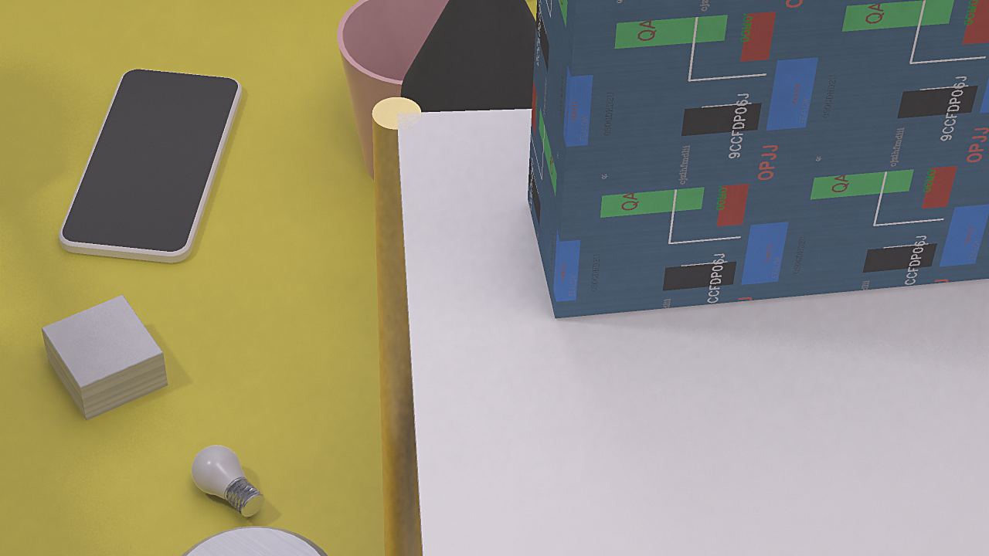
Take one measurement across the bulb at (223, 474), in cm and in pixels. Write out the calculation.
True size ~ 3.9 cm
Edge pixels: (195, 457), (263, 499)
Size in the image = sqrt((263 - 195)**2 + (499 - 457)**2) = 80 px
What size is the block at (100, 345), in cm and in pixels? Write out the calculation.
True size ~ 5.3 cm
Edge pixels: (85, 309), (125, 403)
Size in the image = sqrt((125 - 85)**2 + (403 - 309)**2) = 102 px
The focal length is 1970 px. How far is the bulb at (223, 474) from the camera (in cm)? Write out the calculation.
Distance = focal length * true size / size in the image = 1970 * 3.9 / 80 = 96.0 cm
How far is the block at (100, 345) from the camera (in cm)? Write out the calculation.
Distance = focal length * true size / size in the image = 1970 * 5.3 / 102 = 102.4 cm
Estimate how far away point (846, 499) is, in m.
0.583
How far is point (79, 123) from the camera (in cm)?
114.4
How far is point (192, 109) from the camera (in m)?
1.143
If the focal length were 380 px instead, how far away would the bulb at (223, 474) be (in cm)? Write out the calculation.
Distance = focal length * true size / size in the image = 380 * 3.9 / 80 = 18.5 cm
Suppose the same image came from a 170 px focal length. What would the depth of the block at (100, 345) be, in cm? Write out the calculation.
Distance = focal length * true size / size in the image = 170 * 5.3 / 102 = 8.8 cm
